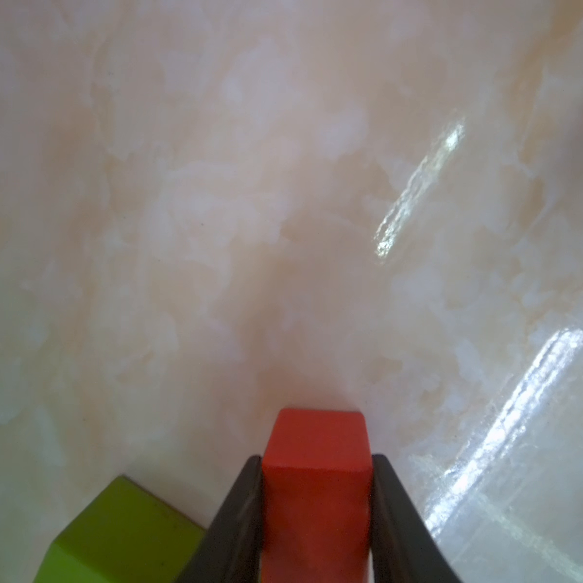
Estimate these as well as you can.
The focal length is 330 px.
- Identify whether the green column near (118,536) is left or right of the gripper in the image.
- Left.
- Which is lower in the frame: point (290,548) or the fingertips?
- Point (290,548).
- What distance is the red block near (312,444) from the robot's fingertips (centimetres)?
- About 1.1 cm.
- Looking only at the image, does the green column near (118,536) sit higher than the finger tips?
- No.
